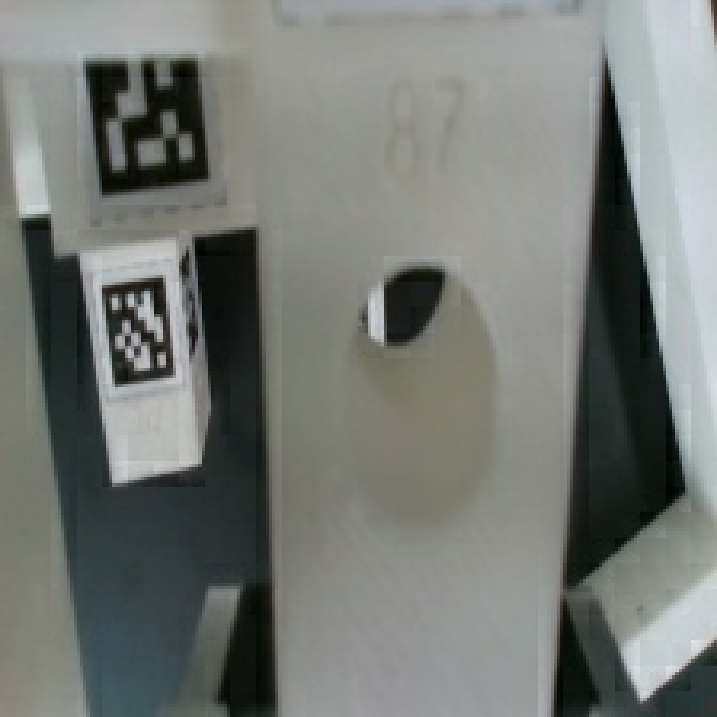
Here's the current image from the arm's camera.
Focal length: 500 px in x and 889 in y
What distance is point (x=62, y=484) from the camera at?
21.3 cm, roughly.
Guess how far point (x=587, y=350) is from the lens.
Approximately 22.0 cm.
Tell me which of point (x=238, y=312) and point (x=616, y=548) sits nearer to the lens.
The closer one is point (x=238, y=312).
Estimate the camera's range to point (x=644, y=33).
The depth is 17.0 cm.
